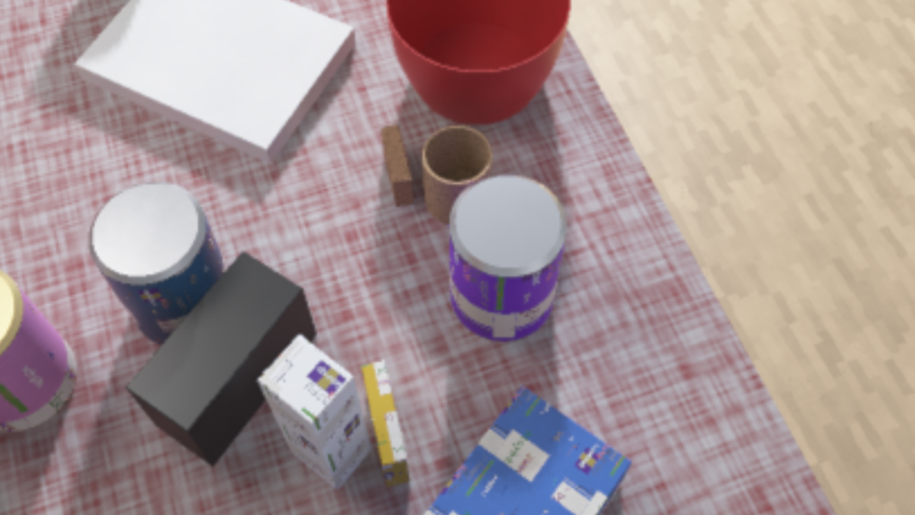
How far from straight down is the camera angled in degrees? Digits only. 27
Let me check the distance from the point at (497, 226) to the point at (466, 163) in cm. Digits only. 15
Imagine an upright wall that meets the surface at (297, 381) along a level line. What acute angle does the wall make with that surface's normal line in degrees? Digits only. 0
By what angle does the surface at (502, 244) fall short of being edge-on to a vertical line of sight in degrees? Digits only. 90
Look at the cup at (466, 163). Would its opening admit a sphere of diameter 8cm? no
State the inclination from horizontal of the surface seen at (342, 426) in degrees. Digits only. 90
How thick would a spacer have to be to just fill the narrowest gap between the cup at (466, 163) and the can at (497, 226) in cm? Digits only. 3
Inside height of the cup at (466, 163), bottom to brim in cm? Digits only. 6
